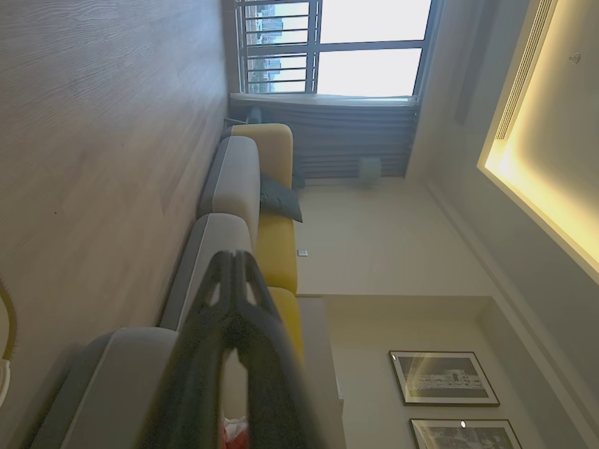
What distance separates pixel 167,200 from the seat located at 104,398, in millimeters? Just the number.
1029
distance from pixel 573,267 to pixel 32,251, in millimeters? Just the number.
3088
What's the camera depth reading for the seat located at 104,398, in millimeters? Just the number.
615
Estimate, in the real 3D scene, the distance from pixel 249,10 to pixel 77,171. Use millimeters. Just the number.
3369
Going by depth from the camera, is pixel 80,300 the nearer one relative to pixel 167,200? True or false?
True.
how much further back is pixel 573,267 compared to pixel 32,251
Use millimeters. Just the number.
1960
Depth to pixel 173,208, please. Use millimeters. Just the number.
1597
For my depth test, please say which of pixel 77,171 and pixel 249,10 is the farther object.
pixel 249,10
